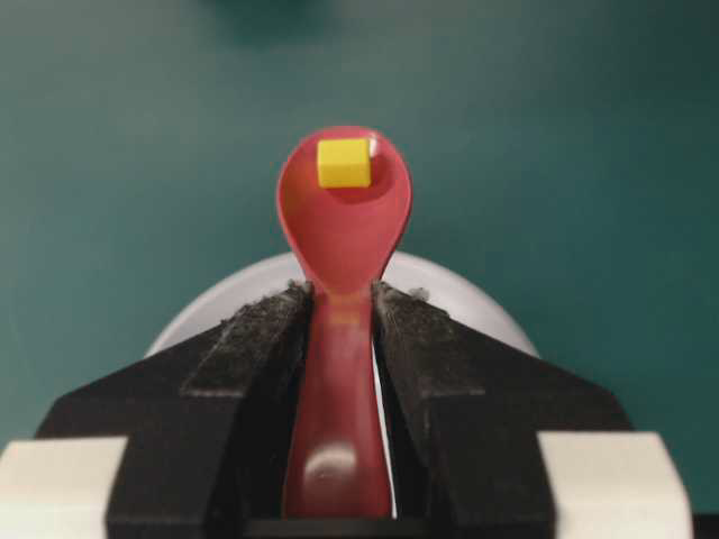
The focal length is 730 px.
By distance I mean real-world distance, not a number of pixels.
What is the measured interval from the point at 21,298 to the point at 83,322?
3.8 cm

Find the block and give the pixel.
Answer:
(343, 164)

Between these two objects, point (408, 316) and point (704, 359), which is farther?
point (704, 359)

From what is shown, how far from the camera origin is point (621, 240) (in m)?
0.37

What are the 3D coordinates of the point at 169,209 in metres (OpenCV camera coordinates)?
(-0.100, -0.038, 0.393)

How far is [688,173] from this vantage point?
388mm

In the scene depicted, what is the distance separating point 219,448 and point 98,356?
0.929 feet

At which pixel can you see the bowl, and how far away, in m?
[472,303], 0.283 m

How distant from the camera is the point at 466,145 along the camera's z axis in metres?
0.41

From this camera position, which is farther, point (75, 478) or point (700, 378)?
point (700, 378)

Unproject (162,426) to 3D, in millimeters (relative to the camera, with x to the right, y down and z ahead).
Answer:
(-21, 16, 81)

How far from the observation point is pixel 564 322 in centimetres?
34.5

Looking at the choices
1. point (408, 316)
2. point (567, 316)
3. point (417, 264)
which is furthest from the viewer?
point (567, 316)

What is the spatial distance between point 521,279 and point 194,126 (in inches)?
8.16

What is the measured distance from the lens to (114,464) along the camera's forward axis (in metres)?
0.08

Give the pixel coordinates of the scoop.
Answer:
(343, 213)

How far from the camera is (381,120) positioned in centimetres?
42.0

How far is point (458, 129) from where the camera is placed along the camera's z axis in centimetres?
41.3

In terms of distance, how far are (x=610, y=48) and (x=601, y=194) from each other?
11.4cm

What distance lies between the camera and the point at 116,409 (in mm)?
85
